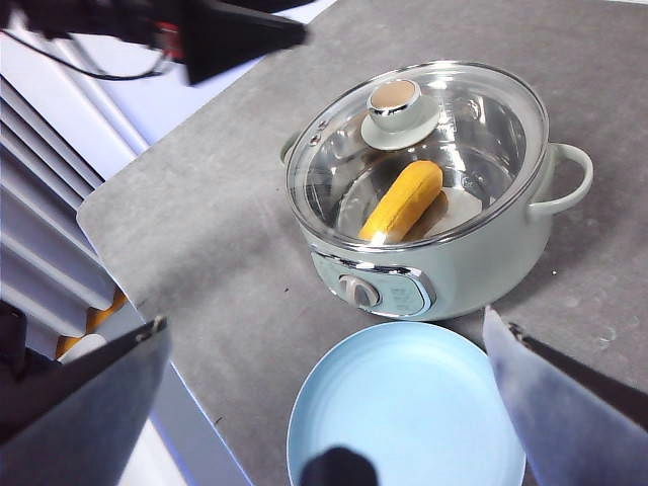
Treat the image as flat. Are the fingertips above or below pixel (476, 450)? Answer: Above
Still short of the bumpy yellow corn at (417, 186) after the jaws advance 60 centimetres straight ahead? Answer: No
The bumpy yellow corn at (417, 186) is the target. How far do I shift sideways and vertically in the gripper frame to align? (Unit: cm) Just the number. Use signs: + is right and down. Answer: [+8.7, +4.3]
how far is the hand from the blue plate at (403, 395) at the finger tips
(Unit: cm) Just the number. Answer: 31.0
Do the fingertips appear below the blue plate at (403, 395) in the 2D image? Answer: No
